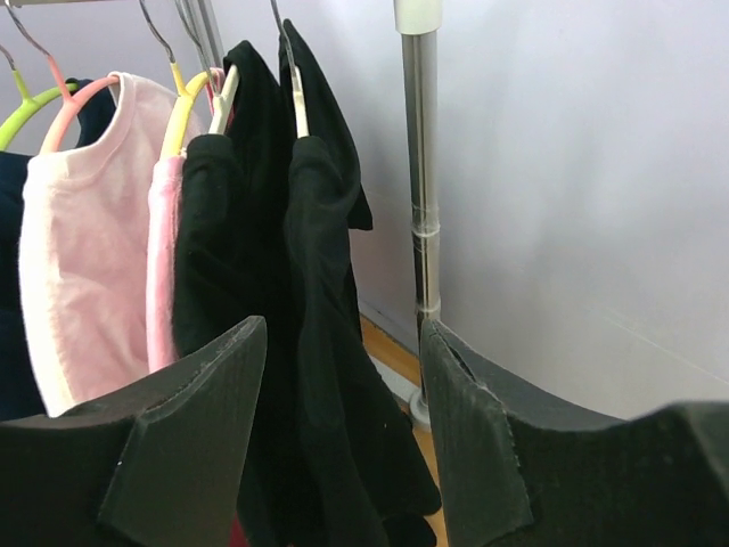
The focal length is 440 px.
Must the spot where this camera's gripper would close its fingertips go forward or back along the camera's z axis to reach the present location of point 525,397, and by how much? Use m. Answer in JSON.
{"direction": "back", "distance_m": 0.067}

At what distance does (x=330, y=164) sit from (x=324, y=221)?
0.048 metres

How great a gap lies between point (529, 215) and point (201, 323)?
0.356 meters

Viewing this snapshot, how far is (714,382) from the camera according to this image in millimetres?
393

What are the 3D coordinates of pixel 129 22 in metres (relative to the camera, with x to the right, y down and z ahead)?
(-0.330, -0.353, 0.623)

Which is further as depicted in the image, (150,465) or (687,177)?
(687,177)

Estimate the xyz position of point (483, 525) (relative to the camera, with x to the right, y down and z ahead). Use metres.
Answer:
(0.022, 0.045, 0.077)

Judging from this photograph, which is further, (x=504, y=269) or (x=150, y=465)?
(x=504, y=269)

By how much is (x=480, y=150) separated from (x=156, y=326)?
351 mm

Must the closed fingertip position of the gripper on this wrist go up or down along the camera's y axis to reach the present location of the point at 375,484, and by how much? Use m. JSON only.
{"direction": "down", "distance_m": 0.118}

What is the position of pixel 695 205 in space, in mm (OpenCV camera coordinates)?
(253, -49, 331)

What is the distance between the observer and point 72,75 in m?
0.605

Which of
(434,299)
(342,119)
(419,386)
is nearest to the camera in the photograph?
(342,119)

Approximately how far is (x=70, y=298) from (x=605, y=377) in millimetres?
503

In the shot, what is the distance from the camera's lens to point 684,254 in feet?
1.168

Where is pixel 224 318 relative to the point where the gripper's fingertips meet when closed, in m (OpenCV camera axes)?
(-0.058, 0.003, 0.061)

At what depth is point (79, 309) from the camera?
0.862 ft

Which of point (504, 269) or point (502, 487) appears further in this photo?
point (504, 269)

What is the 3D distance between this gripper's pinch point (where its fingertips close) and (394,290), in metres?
0.563

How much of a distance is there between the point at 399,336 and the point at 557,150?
0.441 metres

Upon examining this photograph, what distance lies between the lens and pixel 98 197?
32.3 cm

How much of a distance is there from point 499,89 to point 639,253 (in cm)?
19.0

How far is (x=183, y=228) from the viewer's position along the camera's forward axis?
211mm

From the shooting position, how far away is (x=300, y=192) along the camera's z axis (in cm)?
23.8

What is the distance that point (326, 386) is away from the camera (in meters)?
0.207

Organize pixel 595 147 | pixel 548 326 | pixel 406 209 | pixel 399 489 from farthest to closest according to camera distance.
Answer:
1. pixel 406 209
2. pixel 548 326
3. pixel 595 147
4. pixel 399 489

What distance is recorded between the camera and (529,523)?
0.062 m
